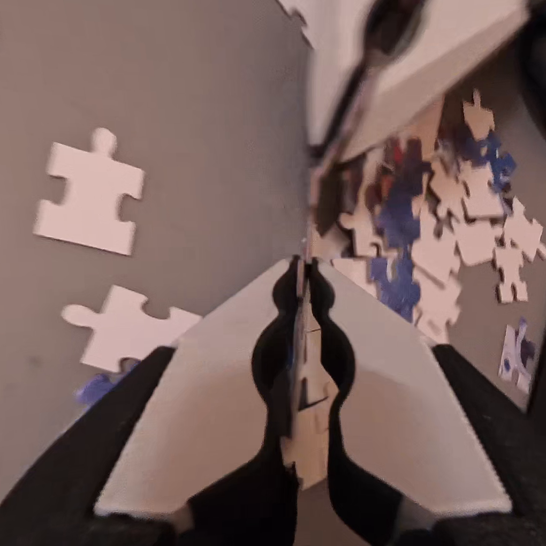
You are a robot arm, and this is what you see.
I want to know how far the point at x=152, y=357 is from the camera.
3.7 inches.

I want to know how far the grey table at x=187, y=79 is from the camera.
7.0 inches.

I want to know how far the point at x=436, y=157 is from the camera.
9.1 inches.

